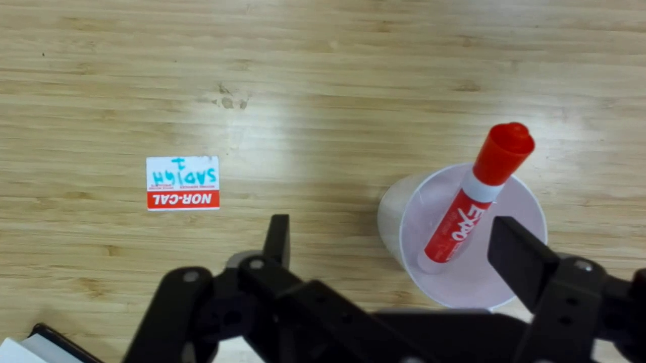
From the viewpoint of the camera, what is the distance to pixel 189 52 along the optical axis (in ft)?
0.863

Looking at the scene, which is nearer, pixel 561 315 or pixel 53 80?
pixel 561 315

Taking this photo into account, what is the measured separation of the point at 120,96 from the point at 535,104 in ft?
0.980

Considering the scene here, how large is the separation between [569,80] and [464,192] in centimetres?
16.8

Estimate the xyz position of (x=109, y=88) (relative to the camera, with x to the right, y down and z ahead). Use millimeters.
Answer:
(-151, -67, 262)

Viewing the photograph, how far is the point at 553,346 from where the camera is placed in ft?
0.242

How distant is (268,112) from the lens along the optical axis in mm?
266

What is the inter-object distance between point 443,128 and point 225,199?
0.166m

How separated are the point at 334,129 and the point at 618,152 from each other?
0.210m

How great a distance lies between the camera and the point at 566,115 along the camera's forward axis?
272 mm

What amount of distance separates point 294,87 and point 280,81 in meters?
0.011

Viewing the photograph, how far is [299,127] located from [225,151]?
0.055m

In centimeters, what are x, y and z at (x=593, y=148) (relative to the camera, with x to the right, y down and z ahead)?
(19.9, -2.5, 27.3)

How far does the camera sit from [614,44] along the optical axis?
0.270 metres

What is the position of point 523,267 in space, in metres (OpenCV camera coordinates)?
(0.073, 0.031, 0.135)

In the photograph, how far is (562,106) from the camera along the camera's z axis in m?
0.271

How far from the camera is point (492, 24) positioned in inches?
10.53

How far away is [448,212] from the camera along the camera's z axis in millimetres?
194

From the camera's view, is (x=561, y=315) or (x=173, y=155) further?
(x=173, y=155)

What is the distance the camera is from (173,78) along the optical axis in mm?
263

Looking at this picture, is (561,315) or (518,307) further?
(518,307)
